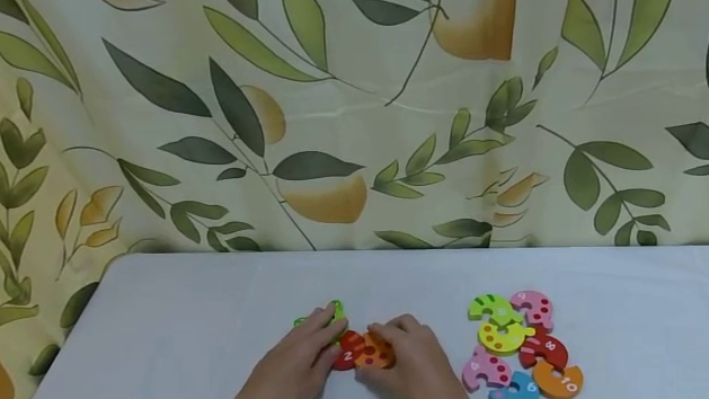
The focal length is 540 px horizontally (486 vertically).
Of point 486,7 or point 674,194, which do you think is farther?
point 674,194

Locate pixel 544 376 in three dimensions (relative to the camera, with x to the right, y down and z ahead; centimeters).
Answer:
(19.4, 20.0, 52.5)

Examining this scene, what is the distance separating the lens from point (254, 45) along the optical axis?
51.0cm

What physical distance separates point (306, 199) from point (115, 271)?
0.286 metres

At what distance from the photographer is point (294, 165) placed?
622 mm

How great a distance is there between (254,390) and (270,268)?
0.754 ft

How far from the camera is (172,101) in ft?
1.908

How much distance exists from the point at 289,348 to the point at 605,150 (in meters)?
0.405

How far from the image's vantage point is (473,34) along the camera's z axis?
50.5 cm

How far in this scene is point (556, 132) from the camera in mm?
565

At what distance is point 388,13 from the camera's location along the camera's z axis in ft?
1.555

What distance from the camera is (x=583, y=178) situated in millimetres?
593

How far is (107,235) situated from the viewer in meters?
0.729

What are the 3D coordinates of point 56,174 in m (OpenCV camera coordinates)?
(-0.335, -0.031, 0.647)

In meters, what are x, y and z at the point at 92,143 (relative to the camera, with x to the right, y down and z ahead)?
(-0.297, -0.070, 0.654)

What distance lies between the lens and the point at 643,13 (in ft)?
1.509

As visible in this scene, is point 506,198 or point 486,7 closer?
point 486,7

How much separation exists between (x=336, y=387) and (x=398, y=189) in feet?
0.832

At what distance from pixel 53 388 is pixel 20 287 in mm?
137

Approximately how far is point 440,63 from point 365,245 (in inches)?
11.62
